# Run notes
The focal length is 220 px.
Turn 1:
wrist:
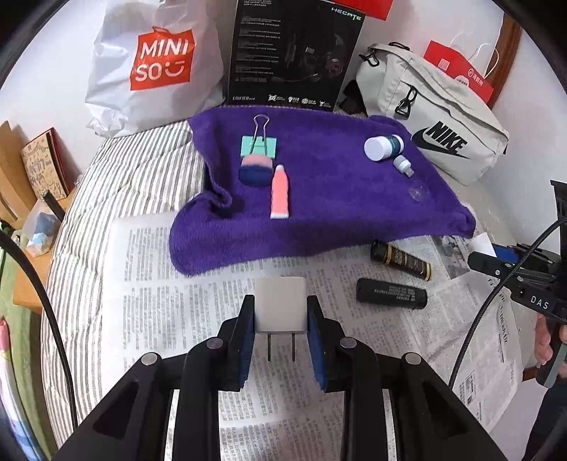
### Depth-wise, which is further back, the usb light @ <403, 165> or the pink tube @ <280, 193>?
The usb light.

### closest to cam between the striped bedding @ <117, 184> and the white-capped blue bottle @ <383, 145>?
The striped bedding.

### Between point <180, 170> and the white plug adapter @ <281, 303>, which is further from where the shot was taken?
Point <180, 170>.

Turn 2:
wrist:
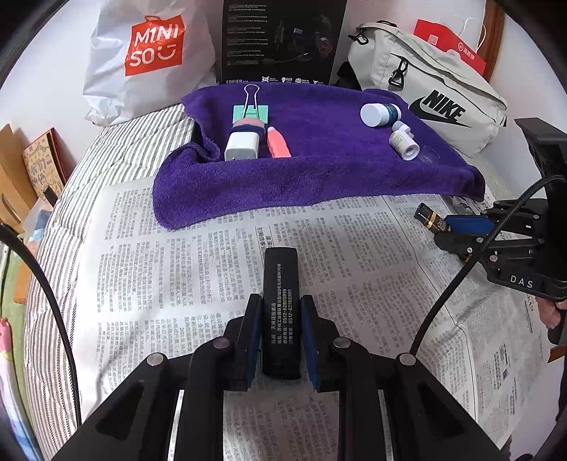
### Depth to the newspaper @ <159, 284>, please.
12.4 centimetres.

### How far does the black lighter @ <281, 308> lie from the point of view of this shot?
11.2 centimetres.

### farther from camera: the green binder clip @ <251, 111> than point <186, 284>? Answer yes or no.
Yes.

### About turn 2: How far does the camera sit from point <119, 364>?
9.0 centimetres.

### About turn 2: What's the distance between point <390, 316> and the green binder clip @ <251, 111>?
25.0 centimetres.

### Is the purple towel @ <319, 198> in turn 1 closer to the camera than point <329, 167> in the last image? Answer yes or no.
No.

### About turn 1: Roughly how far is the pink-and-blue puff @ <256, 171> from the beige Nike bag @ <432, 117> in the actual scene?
35.4 centimetres.

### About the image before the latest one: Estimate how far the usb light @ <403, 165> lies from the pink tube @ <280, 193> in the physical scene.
21.1 centimetres.

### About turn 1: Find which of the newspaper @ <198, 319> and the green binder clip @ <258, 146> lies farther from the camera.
The green binder clip.

